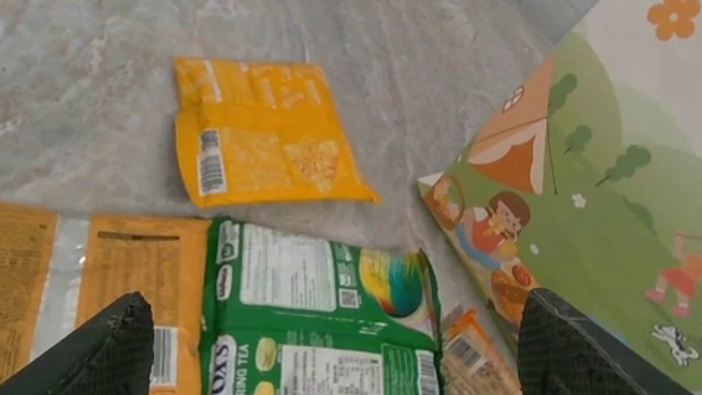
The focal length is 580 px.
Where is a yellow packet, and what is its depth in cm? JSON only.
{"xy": [260, 131], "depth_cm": 40.7}
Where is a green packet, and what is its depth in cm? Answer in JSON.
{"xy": [322, 336], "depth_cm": 33.1}
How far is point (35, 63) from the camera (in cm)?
39.0
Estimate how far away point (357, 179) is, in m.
0.418
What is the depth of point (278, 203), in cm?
40.8
